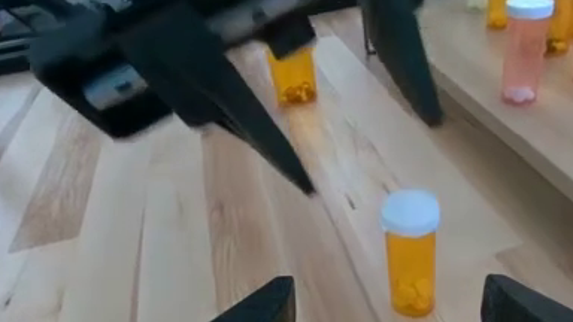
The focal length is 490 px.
- the white cap located at (411, 213) side relative to gripper (left/right): right
- the white cap located at (411, 213) ahead of fingertips along the gripper's axis: 105 mm
